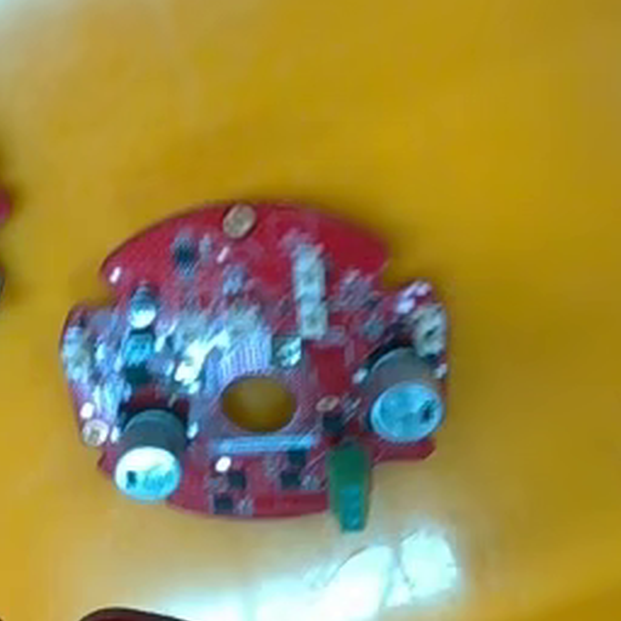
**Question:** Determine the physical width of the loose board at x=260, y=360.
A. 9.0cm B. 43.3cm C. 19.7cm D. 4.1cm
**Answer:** A

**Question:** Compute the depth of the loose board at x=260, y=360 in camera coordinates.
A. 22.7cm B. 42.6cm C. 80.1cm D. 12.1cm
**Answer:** A

